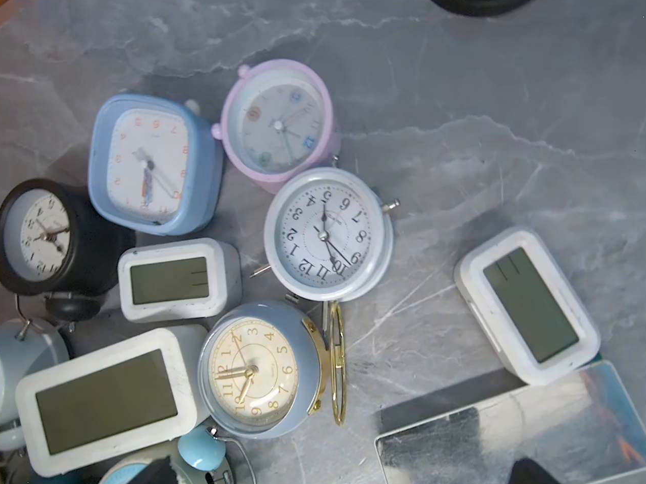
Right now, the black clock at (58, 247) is 29.1 cm from the gripper tips.
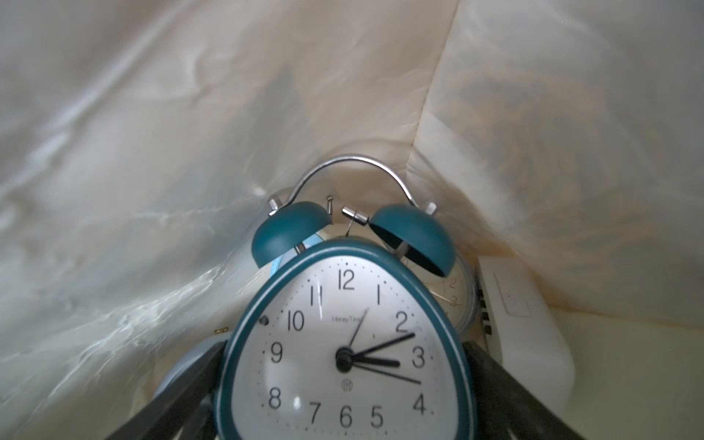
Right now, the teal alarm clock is 1.7 cm from the gripper tips.
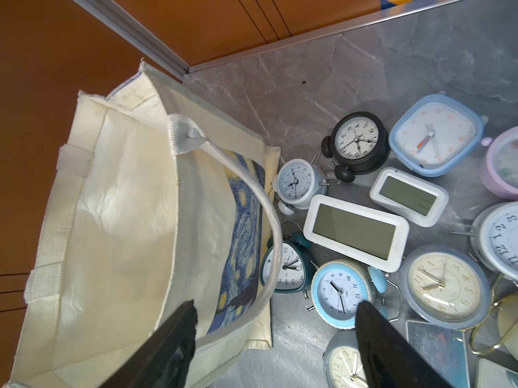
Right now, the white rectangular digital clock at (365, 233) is 24.4 cm from the gripper tips.
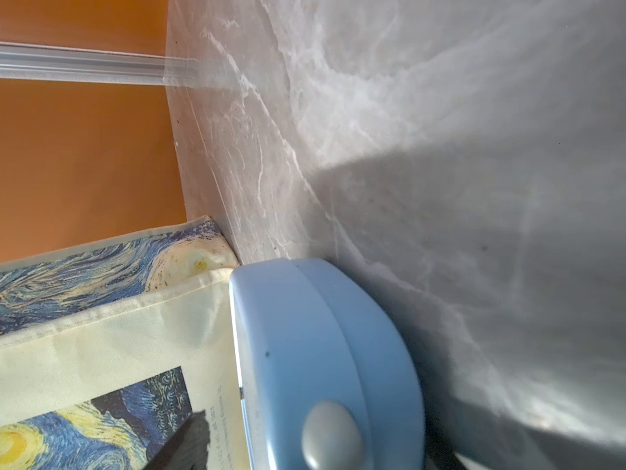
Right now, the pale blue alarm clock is 3.8 cm from the gripper tips.
